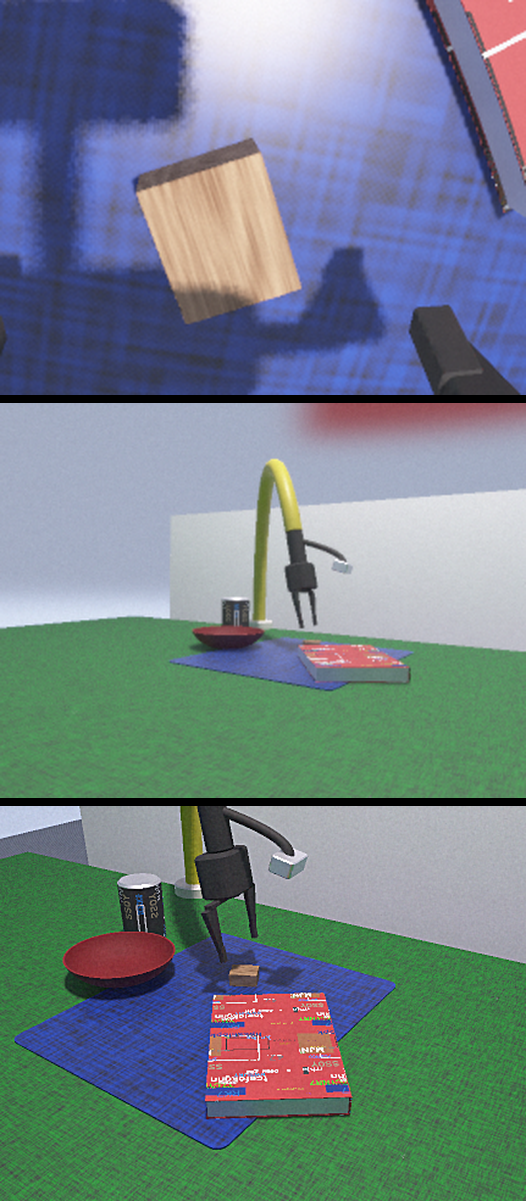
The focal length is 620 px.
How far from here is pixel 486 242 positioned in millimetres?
201

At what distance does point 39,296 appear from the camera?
186 millimetres

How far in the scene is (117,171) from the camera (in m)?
0.18

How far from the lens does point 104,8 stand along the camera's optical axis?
16.3 cm

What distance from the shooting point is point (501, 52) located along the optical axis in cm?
15.7

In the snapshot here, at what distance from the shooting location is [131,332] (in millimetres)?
193

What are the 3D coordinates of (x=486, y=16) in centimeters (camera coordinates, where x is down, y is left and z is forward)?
(-4.8, -6.1, 15.3)

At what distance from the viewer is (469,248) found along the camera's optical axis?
0.20 metres

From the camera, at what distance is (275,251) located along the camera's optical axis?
0.17m

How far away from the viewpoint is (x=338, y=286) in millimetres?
198
